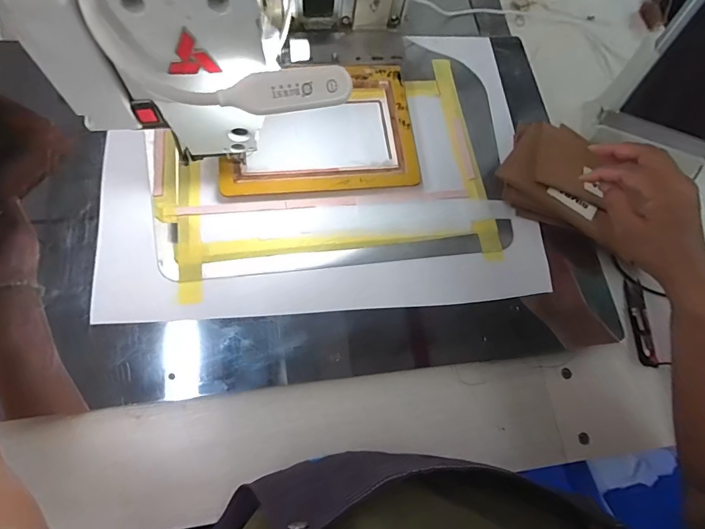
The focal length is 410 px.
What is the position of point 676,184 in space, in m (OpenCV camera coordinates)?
(0.287, -0.071, 0.366)

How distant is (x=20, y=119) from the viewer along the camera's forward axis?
1.683 ft

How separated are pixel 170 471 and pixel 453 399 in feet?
0.939

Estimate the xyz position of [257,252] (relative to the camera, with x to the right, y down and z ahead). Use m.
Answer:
(-0.105, -0.013, 0.453)

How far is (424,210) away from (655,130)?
333 mm

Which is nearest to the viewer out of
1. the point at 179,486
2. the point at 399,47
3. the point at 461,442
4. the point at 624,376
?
the point at 179,486

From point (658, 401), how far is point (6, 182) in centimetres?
82.2

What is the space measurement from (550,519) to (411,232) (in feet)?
0.986

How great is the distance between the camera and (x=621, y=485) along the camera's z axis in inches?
25.39

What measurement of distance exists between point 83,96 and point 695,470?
0.636m

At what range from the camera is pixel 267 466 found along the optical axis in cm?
40.0

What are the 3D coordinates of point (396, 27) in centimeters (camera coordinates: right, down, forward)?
(5.8, -30.8, 53.6)

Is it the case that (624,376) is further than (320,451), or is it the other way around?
(624,376)

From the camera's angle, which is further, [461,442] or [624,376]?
[624,376]

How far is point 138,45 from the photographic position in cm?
27.0

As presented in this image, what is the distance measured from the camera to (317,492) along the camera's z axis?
275 millimetres

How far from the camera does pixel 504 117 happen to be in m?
0.550

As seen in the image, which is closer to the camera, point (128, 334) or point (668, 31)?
point (128, 334)

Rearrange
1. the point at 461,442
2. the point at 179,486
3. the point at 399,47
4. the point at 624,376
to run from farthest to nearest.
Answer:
the point at 399,47, the point at 624,376, the point at 461,442, the point at 179,486

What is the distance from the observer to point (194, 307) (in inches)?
16.44

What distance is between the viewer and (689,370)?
0.389m

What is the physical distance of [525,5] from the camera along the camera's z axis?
66.0cm

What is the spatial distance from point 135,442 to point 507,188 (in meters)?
0.479
